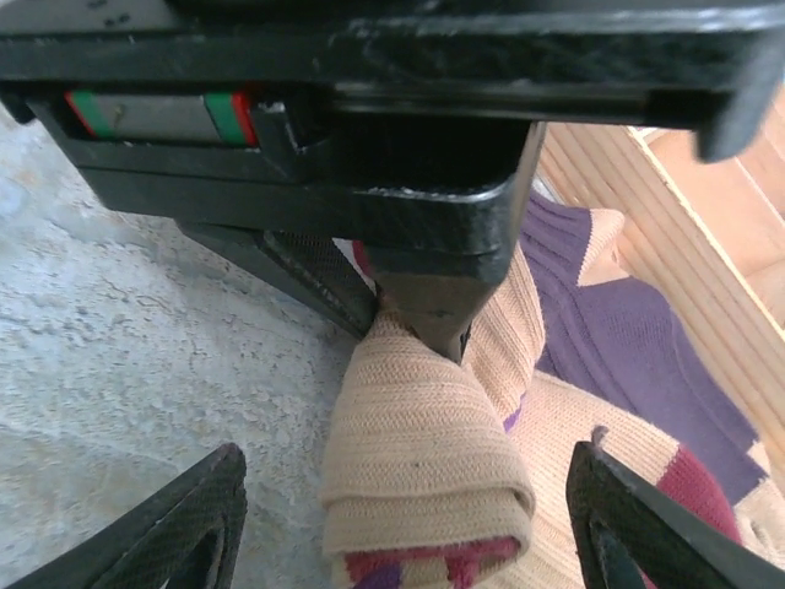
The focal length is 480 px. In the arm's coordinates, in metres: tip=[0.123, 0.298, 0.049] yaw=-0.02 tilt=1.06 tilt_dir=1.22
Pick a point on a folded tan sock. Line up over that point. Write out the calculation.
Folded tan sock: pixel (417, 466)
Going straight down, the gripper lands at: (398, 473)
Offset right in the picture ≈ 0.003 m
Offset up in the picture ≈ 0.001 m
Picture right, in the arm's axes = (cos(yaw), sin(yaw)) = (cos(-0.02), sin(-0.02)) = (1.000, -0.020)
Picture up, in the arm's axes = (-sin(yaw), cos(yaw)) = (0.020, 1.000)
Move = offset right * picture right + offset up * picture up = 0.003 * (1.000, -0.020) + 0.001 * (0.020, 1.000) = (0.003, 0.001) m
Target = tip + move = (0.123, 0.298) + (0.003, 0.001) = (0.126, 0.299) m
Length of the move = sqrt(0.003^2 + 0.001^2) = 0.003 m
Lined up before the move (within 0.02 m)? 0.003 < 0.02, so yes
